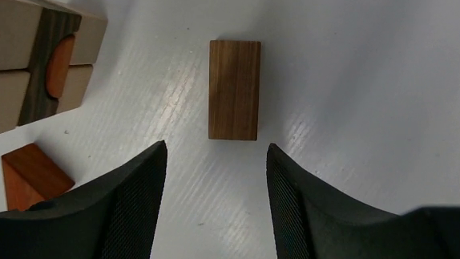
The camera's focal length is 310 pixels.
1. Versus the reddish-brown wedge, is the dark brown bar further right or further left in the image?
Right
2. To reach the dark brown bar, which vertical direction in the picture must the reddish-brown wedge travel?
Up
